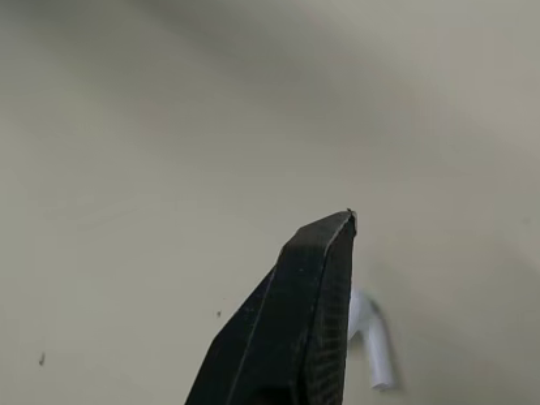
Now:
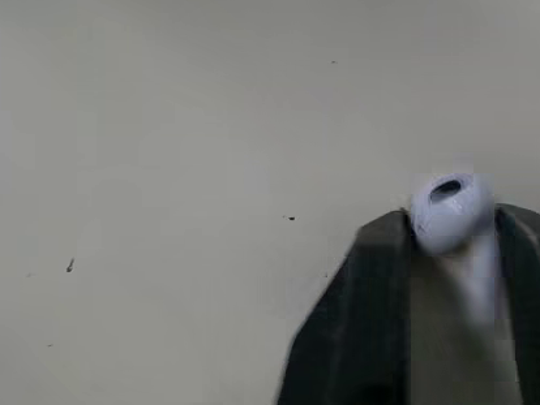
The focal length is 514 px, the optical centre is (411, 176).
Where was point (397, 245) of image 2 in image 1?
on the gripper
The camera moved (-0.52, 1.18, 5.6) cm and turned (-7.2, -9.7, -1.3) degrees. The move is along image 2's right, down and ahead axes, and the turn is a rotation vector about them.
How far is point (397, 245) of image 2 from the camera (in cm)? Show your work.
In image 1: it moves with the camera, so can't triangulate
Estimated depth ≈ 7.8 cm
